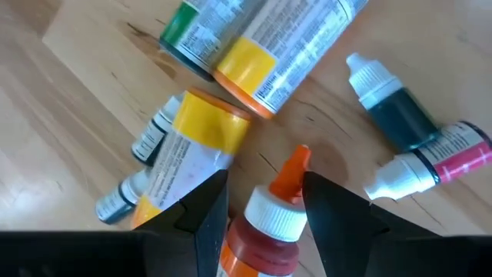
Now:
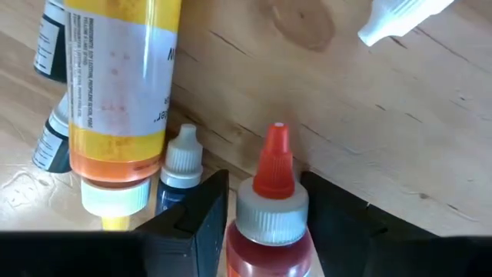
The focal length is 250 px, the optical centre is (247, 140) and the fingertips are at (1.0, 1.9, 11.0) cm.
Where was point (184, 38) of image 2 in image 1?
[241, 155]
